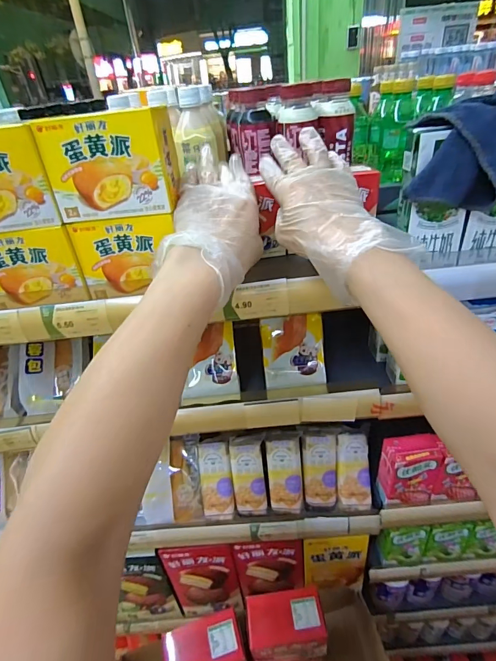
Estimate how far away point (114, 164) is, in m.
0.33
